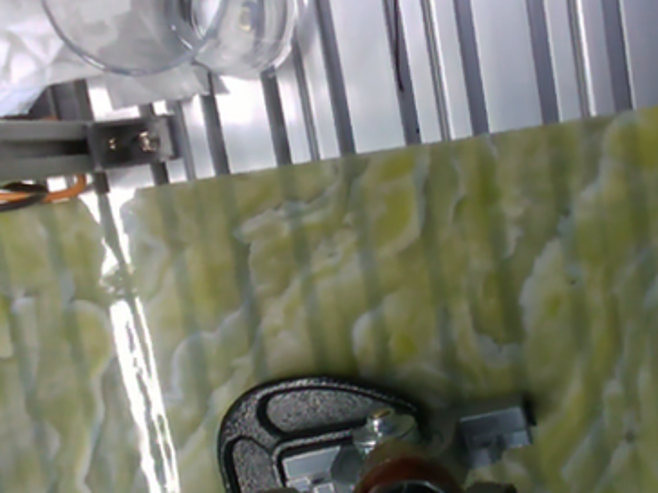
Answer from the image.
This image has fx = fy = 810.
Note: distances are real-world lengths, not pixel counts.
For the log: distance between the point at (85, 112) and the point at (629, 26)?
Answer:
330 millimetres.
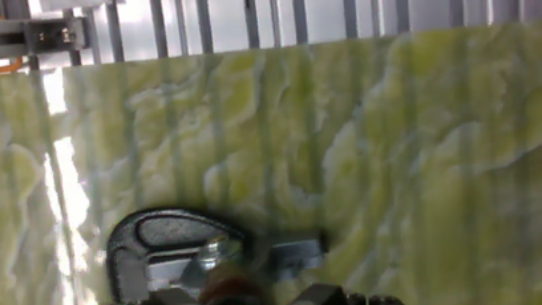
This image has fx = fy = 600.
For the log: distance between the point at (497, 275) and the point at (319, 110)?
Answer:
196 millimetres.
